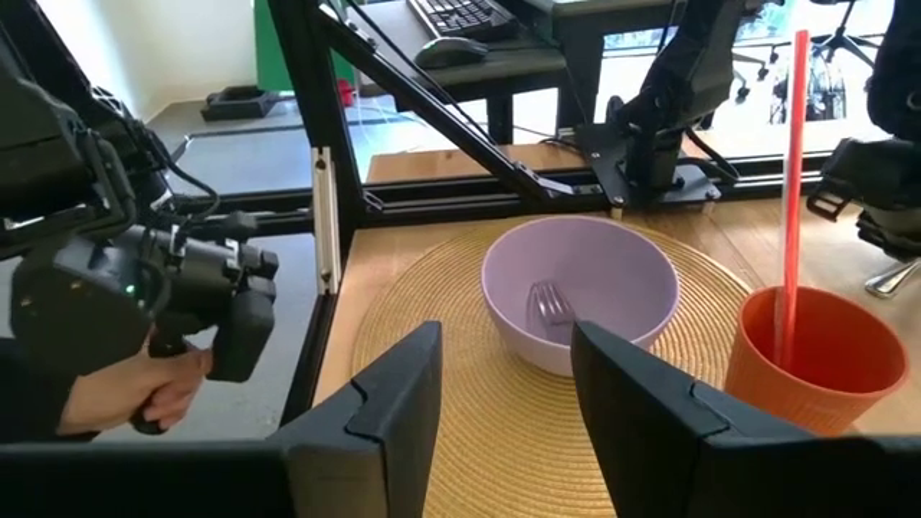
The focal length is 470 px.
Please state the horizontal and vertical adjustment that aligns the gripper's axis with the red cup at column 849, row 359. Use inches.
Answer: It's 8.5 in right and 3.8 in down.
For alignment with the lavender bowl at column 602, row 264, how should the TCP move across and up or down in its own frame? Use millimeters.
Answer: Shift 106 mm right and 92 mm down.
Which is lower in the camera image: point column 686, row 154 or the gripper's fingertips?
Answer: The gripper's fingertips are lower in the camera image.
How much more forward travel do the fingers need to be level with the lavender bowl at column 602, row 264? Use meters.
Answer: The lavender bowl at column 602, row 264: 0.288 m.
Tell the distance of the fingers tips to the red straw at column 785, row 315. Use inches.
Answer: The red straw at column 785, row 315 is 10.1 in away.
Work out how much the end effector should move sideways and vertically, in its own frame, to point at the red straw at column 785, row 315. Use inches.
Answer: You'd move 7.3 in right and 3.1 in down.
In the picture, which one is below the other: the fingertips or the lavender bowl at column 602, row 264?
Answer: The fingertips appear below the lavender bowl at column 602, row 264 in the picture.
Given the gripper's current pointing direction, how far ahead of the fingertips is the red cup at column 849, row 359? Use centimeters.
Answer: The red cup at column 849, row 359: 14.0 cm.
